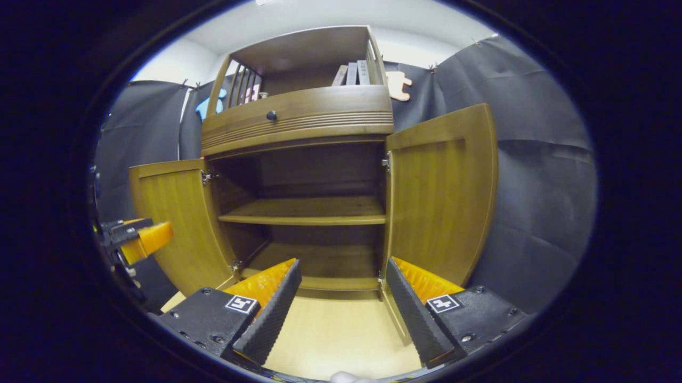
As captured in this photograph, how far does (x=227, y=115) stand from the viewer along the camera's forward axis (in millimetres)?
345

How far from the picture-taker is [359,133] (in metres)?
0.348

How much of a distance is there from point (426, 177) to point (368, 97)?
0.259 meters

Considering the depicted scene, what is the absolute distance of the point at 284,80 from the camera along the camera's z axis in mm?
647

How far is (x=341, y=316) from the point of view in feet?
1.408

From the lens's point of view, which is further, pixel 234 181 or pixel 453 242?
pixel 234 181

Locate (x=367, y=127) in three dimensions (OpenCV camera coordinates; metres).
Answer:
(0.056, -0.169, 0.342)

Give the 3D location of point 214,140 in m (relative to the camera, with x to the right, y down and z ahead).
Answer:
(-0.362, -0.179, 0.359)

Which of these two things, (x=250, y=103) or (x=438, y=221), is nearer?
(x=438, y=221)

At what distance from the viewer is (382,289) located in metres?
0.446

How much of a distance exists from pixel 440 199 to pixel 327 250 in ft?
2.181

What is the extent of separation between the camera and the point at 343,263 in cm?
64.2

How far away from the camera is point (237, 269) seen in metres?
0.514

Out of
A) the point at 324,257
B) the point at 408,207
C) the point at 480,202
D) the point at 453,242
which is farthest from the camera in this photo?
the point at 324,257

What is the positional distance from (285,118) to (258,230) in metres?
0.614

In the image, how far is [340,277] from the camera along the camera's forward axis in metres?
0.548

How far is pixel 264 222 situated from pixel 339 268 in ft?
1.208

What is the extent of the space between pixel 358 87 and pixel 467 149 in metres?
0.320

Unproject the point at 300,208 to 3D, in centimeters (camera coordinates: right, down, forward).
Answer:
(-13.1, 4.8, 52.1)

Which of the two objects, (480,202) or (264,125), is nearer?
(480,202)

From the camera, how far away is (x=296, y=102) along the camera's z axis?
337mm

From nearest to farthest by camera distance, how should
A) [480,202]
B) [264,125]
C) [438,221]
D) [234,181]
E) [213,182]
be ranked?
[480,202], [438,221], [264,125], [213,182], [234,181]

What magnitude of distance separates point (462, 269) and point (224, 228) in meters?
0.649
